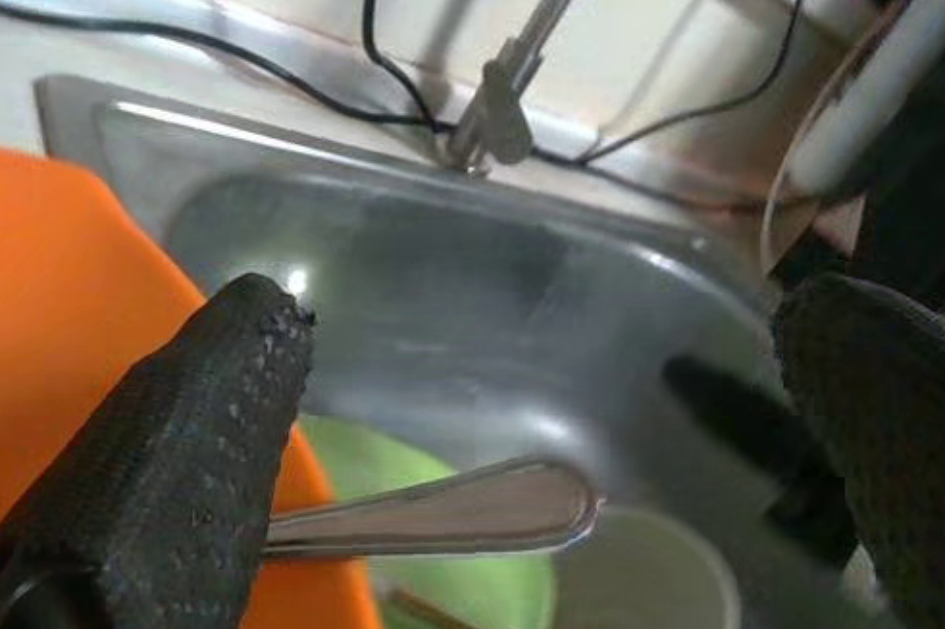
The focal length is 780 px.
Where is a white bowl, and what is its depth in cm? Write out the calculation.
Pixel: (649, 606)
Edges: (559, 609), (739, 628)
Span in the image = sqrt((739 - 559)**2 + (628 - 609)**2) = 181 px
Actual span ~ 10.1 cm
Depth = focal length * actual span / span in the image = 780 * 10.1 / 181 = 43.5 cm
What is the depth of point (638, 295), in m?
0.610
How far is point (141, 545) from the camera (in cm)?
6.0
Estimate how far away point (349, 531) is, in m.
0.140
